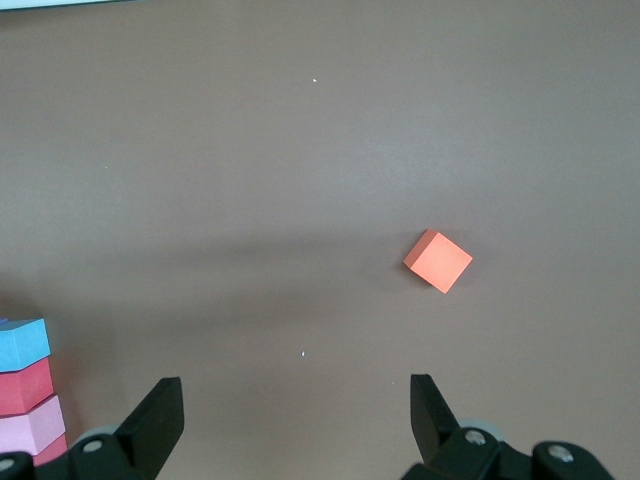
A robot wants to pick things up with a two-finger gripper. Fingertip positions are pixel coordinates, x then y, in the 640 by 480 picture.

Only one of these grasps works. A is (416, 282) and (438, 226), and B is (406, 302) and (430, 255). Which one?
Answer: A

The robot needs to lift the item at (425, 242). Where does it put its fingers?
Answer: [[421, 287], [449, 232]]

